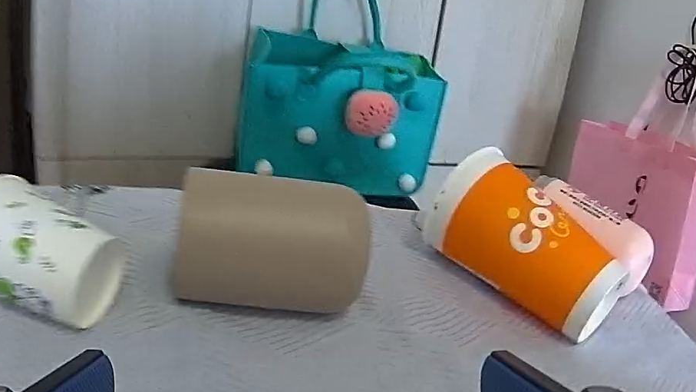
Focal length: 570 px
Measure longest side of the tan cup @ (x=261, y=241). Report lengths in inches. Roughly 4.0 inches.
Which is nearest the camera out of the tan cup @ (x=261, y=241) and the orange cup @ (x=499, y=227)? The tan cup.
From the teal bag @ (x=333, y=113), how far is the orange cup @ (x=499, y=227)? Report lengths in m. Roughly 0.460 metres.
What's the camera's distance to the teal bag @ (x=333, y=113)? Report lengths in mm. Roughly 780 millimetres.
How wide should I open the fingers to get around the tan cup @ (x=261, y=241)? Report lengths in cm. Roughly 7.2 centimetres.
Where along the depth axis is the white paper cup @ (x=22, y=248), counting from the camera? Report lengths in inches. Roughly 10.4 inches.
